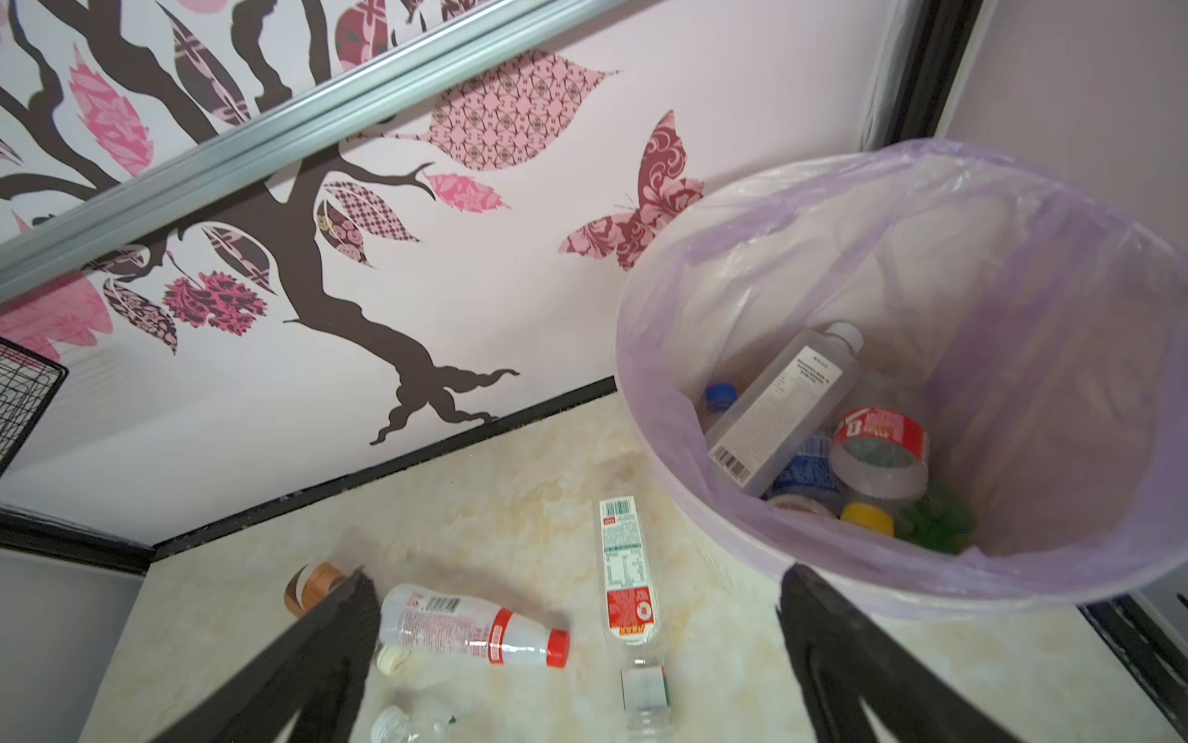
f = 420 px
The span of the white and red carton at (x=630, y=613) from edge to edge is 45 mm.
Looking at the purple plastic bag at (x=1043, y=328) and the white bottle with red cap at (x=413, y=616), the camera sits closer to the purple plastic bag.
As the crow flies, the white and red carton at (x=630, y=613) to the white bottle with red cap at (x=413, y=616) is 230 mm.
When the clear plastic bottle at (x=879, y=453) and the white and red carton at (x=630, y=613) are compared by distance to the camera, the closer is the clear plastic bottle.
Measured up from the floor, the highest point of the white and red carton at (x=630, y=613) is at 65 mm.
